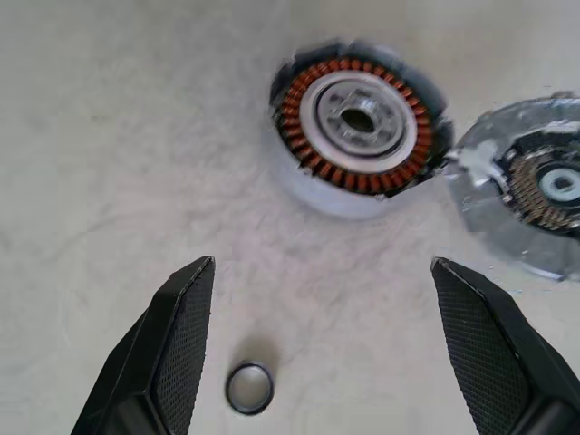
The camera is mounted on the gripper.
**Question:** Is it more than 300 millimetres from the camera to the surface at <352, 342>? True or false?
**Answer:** False

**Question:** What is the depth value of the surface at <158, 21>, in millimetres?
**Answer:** 205 millimetres or so.

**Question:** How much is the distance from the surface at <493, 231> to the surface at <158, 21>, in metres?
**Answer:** Roughly 0.208 metres.

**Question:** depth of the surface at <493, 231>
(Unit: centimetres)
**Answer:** Looks like 14.7 centimetres.

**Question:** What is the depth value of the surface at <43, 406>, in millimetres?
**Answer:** Estimated at 129 millimetres.

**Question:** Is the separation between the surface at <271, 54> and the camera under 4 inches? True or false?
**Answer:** False

